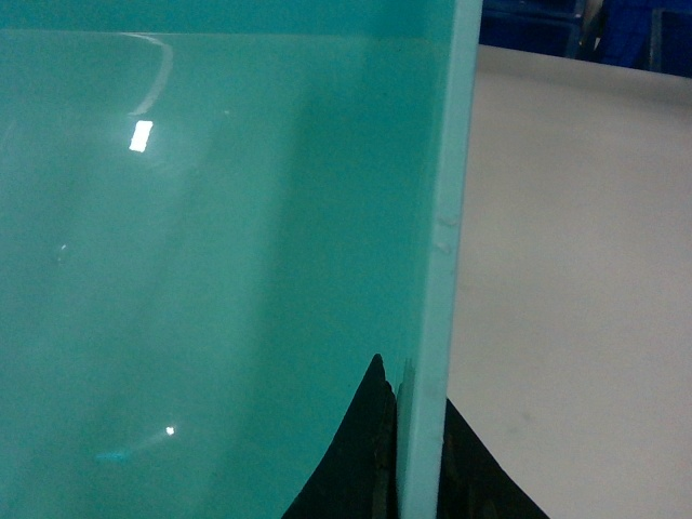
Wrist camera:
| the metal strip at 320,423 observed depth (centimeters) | not in the image |
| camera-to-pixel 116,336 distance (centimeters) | 16.7 |
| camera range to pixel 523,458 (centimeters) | 24.2 |
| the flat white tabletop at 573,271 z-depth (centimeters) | 28.9 |
